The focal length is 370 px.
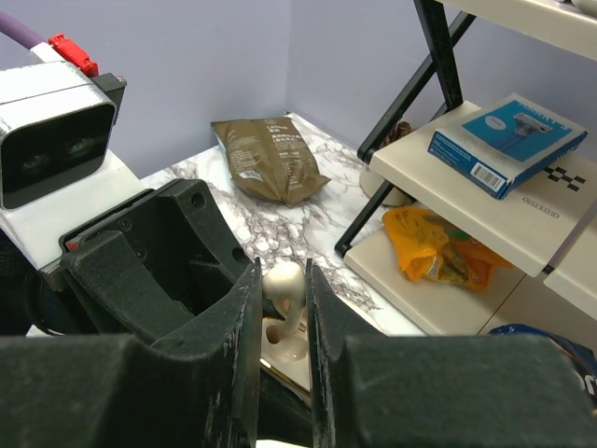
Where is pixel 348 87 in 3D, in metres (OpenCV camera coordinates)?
(0.104, -0.304, 0.801)

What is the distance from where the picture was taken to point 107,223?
0.145 metres

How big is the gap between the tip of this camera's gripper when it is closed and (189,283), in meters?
0.059

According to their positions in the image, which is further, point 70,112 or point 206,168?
point 206,168

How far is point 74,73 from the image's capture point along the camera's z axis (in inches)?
4.97

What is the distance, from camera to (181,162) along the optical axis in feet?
2.589

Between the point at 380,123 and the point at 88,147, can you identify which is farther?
the point at 380,123

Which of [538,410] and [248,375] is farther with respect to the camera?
[248,375]

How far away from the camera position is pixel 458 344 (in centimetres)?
3.3

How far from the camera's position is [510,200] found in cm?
43.0

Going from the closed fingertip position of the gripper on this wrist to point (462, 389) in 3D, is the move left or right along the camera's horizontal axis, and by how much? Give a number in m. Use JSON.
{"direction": "right", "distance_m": 0.020}

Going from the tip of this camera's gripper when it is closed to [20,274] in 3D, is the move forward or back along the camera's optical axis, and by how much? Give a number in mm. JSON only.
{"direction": "forward", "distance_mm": 39}

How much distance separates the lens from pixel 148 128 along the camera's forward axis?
731 millimetres

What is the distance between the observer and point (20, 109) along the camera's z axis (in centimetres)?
10.8

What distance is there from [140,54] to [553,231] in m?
0.681

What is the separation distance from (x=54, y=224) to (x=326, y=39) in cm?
76.6

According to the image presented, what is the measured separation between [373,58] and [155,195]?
2.219 ft

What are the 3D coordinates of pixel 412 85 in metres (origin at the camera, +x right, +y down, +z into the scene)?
(0.143, -0.179, 0.465)

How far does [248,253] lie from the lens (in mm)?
635

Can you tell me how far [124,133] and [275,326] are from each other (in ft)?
2.210

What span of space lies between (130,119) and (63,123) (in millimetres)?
650

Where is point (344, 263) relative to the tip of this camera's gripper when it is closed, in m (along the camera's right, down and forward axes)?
(0.082, 0.046, 0.487)

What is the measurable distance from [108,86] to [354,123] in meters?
0.742

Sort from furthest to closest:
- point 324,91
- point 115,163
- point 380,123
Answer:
point 324,91
point 380,123
point 115,163

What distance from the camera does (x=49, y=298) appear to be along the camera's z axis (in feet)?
0.577

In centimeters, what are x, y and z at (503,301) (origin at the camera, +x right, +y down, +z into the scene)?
(32.2, 12.0, 57.9)

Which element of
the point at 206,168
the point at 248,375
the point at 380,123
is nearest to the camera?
the point at 248,375
